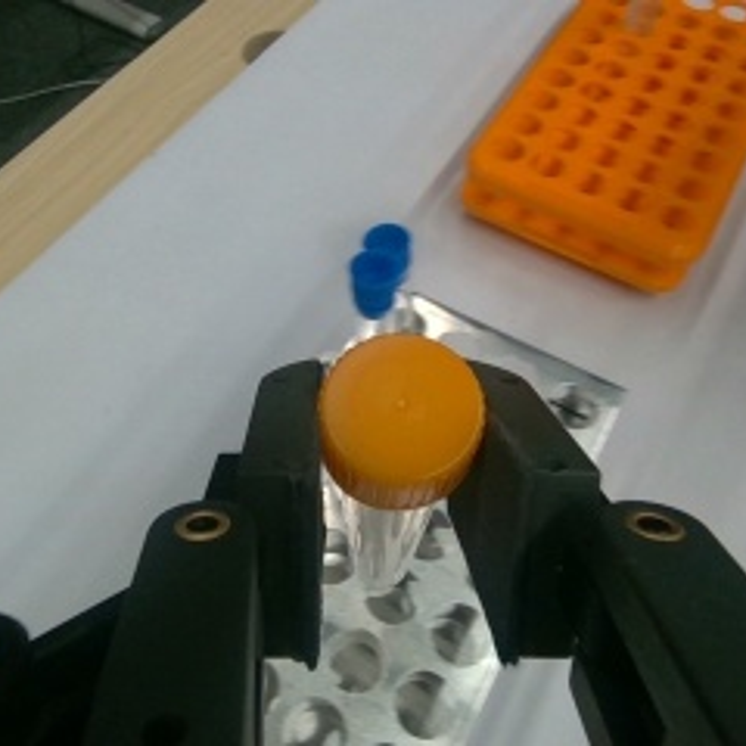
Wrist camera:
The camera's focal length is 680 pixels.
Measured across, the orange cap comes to 22 millimetres.
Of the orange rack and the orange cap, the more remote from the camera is the orange rack.
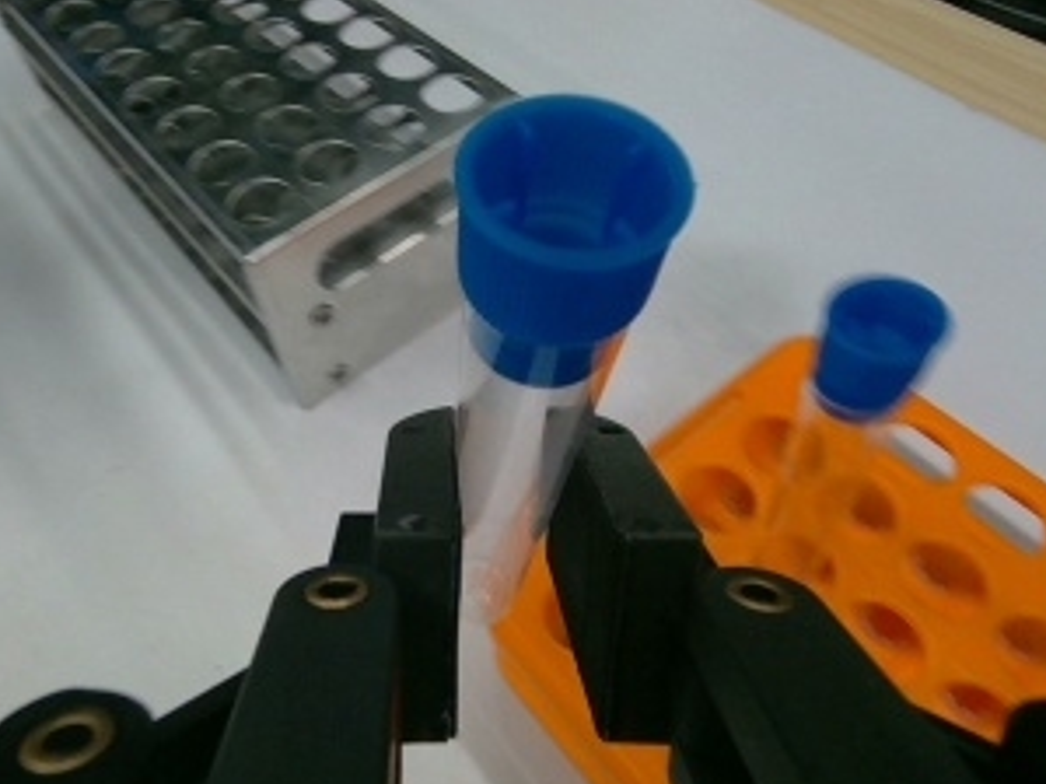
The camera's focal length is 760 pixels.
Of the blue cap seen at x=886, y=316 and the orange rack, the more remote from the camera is the orange rack.
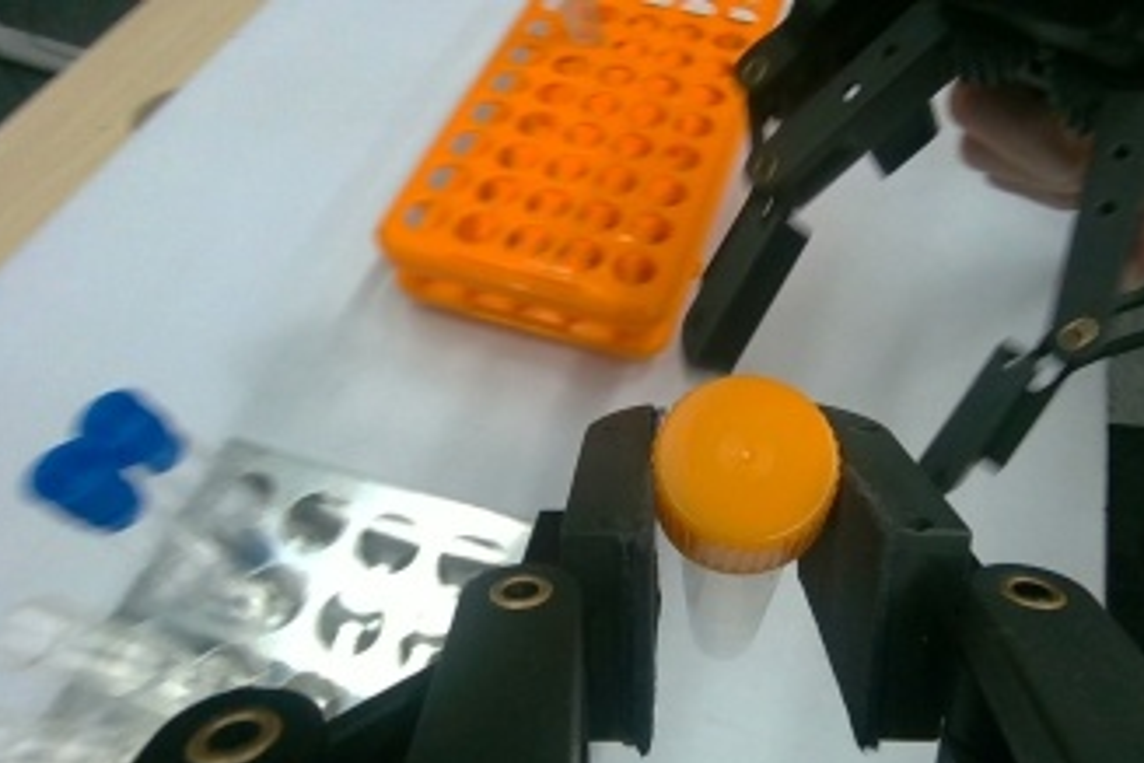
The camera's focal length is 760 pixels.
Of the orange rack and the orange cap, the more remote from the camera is the orange rack.
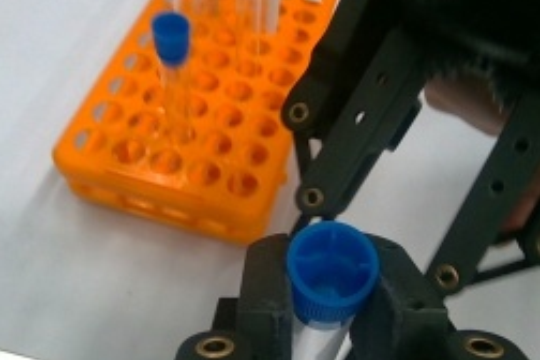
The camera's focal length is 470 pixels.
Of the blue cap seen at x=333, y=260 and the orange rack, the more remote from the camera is the orange rack.
